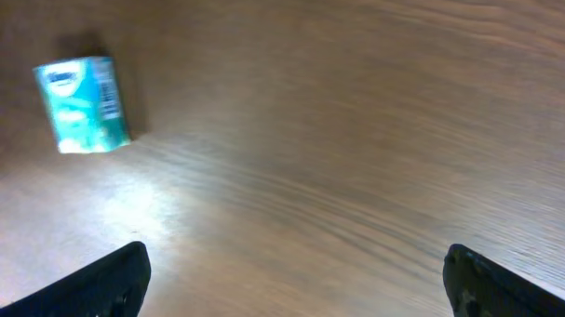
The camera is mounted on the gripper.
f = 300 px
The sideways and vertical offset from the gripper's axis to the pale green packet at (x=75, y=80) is 0.172 m left and 0.023 m up.
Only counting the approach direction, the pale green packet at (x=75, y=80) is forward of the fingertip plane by 0.161 m.
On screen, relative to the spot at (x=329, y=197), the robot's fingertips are lower.
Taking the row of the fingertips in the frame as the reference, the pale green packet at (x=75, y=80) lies above it.
